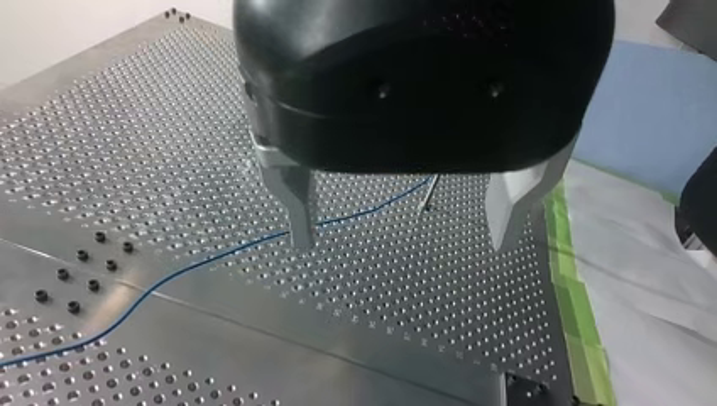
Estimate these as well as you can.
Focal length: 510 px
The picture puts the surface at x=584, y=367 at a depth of 59.6 cm.
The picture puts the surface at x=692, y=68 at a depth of 134.4 cm.
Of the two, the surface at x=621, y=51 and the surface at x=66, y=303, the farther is the surface at x=621, y=51.
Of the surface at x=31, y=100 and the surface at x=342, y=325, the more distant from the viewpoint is the surface at x=31, y=100.
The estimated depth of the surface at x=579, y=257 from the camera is 78.7 cm.
